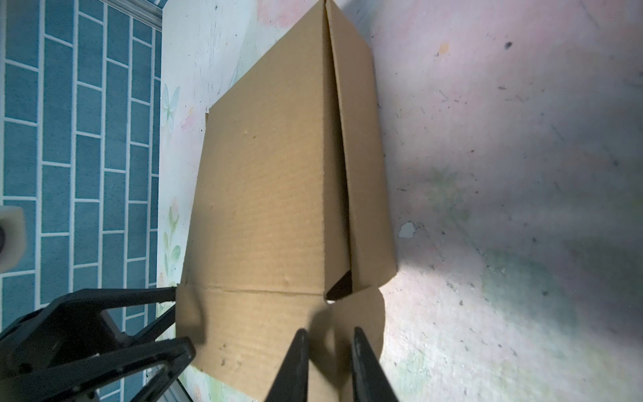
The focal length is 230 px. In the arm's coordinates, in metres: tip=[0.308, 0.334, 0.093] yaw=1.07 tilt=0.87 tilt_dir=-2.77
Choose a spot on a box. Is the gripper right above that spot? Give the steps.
Box: pixel (291, 236)
Where the gripper would land: (324, 340)
Error right in the image ~ -0.022 m
Error up in the image ~ 0.039 m
Image right, in the arm's axes = (cos(yaw), sin(yaw)) = (cos(1.07), sin(1.07)) = (0.480, 0.877)
Image up, in the arm's axes = (-sin(yaw), cos(yaw)) = (-0.877, 0.480)
Move = error right * image right + error up * image up = -0.022 * (0.480, 0.877) + 0.039 * (-0.877, 0.480) = (-0.045, -0.001) m
New position = tip + move = (0.308, 0.334) + (-0.045, -0.001) = (0.263, 0.333) m
Length of the move = sqrt((-0.045)**2 + (-0.001)**2) = 0.045 m
Lined up (within 0.02 m)? 0.045 >= 0.02, so no
